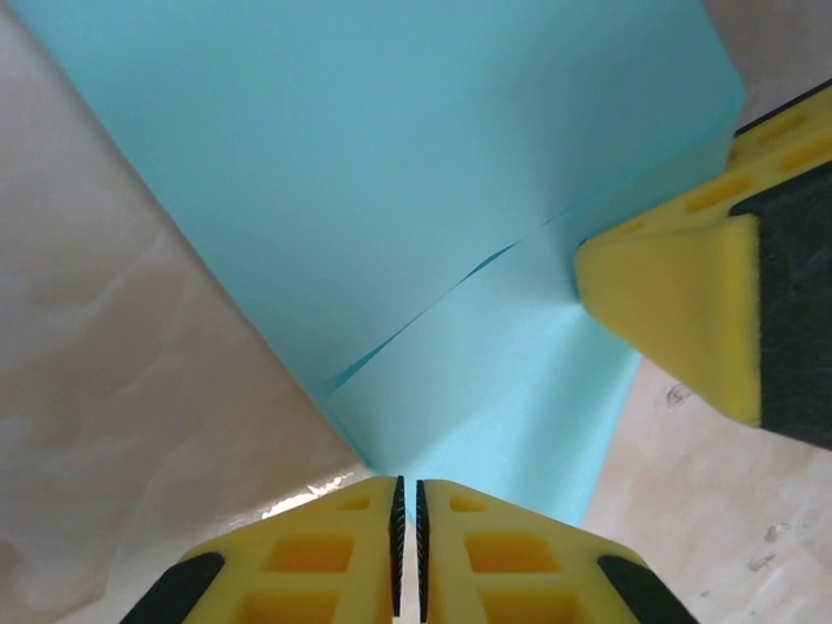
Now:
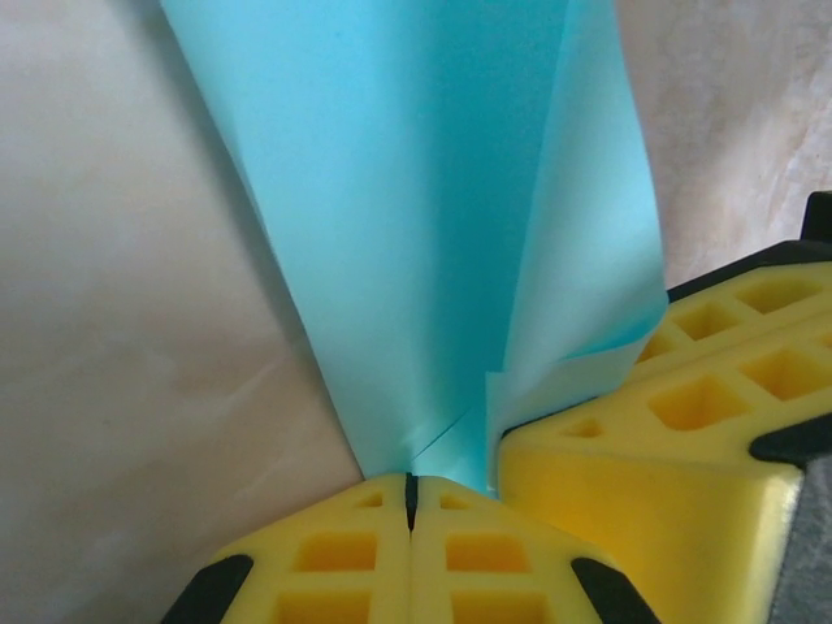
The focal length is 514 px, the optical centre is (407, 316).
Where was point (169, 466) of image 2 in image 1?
[52, 367]
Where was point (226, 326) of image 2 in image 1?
[70, 248]
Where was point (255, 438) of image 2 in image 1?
[128, 343]
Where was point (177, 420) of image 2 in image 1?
[48, 329]
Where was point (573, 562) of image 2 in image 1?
on the gripper
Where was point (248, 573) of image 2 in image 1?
on the gripper
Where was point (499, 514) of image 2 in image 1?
moved
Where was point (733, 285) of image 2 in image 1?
moved
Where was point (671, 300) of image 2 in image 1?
moved
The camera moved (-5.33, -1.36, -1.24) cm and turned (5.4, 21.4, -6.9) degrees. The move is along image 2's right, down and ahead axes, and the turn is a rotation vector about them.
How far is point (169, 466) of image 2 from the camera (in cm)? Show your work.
Match in image 1: (52, 367)
Lens distortion: small
Corrected for the turn = (52, 367) rotated by (-5.4, -21.4, 6.9) degrees = (-375, 373)
Parallax in x = -375 - 169 = -544 px
Pixels from centre = -375 - 407 = -782 px
Depth = (focal length × move right - pixels from centre × move ahead) / parallax = (514 × (-5.33) - (-782) × (-1.24)) / (-544) = (-2739.62 - 969.68) / (-544) = -3709.3 / (-544) = 6.8 cm
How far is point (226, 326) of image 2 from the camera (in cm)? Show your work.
Match in image 1: (70, 248)
Lens distortion: small
Corrected for the turn = (70, 248) rotated by (-5.4, -21.4, 6.9) degrees = (-292, 207)
Parallax in x = -292 - 226 = -518 px
Pixels from centre = -292 - 407 = -699 px
Depth = (focal length × move right - pixels from centre × move ahead) / parallax = (514 × (-5.33) - (-699) × (-1.24)) / (-518) = (-2739.62 - 866.76) / (-518) = -3606.38 / (-518) = 7.0 cm
